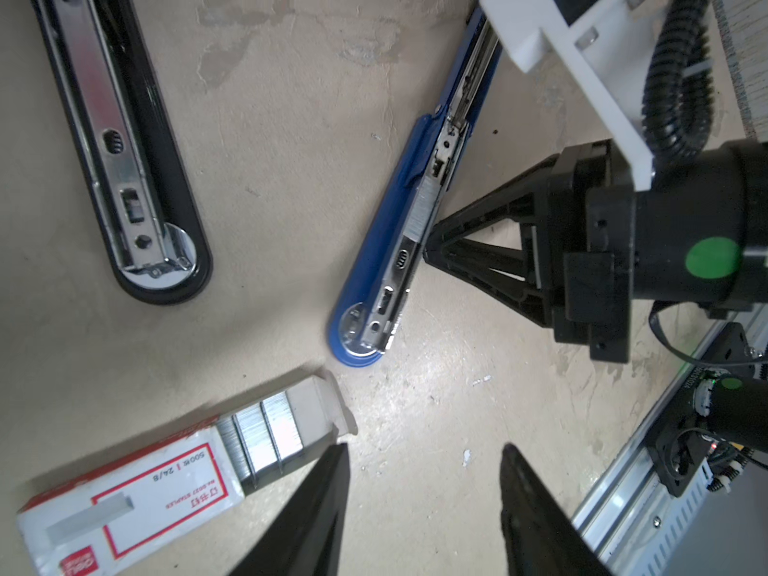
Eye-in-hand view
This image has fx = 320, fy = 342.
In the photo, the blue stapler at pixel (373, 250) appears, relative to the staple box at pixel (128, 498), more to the right.
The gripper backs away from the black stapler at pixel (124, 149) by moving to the right.
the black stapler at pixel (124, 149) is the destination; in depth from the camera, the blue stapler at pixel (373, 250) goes closer
